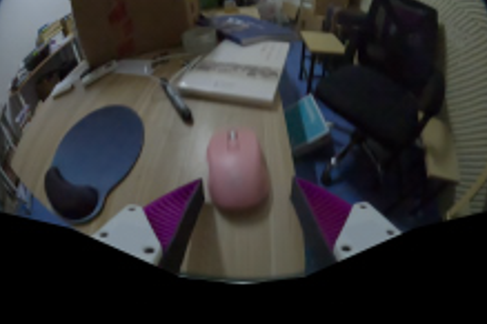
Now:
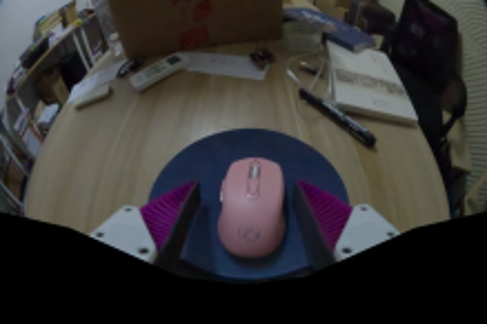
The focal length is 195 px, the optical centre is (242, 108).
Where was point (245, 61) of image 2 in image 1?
[149, 62]
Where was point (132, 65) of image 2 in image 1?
[89, 69]
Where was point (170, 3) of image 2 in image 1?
[108, 25]
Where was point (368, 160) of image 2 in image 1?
[177, 132]
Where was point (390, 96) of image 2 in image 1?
[245, 79]
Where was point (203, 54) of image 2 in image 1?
[130, 60]
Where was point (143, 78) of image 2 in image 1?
[87, 78]
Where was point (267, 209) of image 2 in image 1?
moved
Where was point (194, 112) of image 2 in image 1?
[101, 97]
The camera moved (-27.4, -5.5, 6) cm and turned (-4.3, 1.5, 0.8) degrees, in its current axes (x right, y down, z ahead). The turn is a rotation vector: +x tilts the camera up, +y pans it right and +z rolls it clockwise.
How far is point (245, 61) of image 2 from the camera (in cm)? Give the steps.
Same point in image 1: (149, 62)
Lens distortion: too large to triangulate
Depth ≈ 40.3 cm
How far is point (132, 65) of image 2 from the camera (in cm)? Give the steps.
Same point in image 1: (89, 69)
Lens distortion: too large to triangulate
Depth ≈ 41.5 cm
